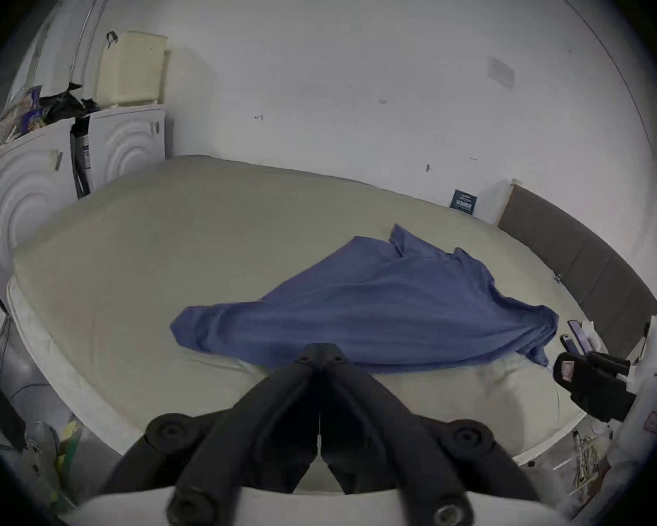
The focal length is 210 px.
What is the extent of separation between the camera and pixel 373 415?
0.06 meters

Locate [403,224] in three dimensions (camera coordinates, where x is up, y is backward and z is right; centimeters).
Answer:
(12.9, -69.0, 25.3)

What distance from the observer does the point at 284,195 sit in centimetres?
69.2

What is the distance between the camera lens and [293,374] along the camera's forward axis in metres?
0.08

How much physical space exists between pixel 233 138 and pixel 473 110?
1.40 m

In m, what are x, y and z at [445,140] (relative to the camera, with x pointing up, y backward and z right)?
(0.674, -0.954, 0.657)

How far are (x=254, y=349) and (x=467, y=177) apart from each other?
4.522 feet

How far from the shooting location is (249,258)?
0.38m

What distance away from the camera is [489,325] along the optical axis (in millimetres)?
329

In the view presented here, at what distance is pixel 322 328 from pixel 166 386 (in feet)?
0.69

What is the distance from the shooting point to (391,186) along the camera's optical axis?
1.14 metres

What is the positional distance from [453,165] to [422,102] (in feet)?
1.31

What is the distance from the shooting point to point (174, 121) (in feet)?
3.10

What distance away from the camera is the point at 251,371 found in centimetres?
21.6

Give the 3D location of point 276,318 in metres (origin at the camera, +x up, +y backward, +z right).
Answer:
(-0.075, -0.279, -0.069)

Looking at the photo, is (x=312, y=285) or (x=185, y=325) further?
(x=312, y=285)

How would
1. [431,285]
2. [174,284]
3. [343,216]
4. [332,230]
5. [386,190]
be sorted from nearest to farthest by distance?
[174,284]
[431,285]
[332,230]
[343,216]
[386,190]

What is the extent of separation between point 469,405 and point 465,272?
340mm

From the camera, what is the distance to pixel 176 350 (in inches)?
8.06

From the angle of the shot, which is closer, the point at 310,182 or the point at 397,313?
the point at 397,313

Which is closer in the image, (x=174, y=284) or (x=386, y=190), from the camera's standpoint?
(x=174, y=284)

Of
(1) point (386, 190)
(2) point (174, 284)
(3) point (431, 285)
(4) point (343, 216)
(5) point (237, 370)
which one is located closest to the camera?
(5) point (237, 370)

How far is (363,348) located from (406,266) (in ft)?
0.74
